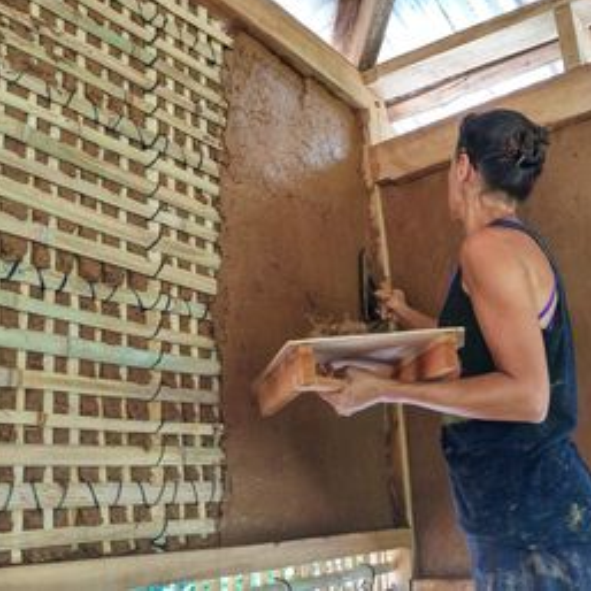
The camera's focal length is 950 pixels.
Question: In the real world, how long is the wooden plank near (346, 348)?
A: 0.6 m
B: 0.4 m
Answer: B: 0.4 m

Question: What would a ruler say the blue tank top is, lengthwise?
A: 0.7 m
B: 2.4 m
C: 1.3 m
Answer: A: 0.7 m

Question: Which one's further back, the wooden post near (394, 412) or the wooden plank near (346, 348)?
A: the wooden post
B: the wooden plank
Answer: A: the wooden post

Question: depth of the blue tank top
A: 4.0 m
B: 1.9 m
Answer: B: 1.9 m

